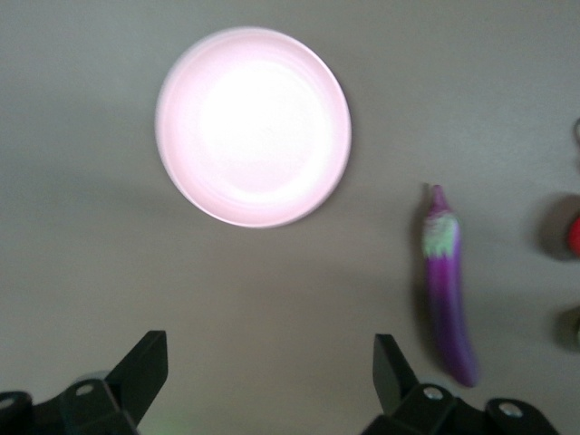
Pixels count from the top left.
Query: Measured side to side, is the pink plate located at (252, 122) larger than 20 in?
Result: no
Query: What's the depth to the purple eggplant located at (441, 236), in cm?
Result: It's about 36.8 cm away.
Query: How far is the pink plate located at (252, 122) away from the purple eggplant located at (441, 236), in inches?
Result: Approximately 9.2 in.
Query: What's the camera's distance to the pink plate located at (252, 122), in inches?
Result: Its depth is about 14.9 in.
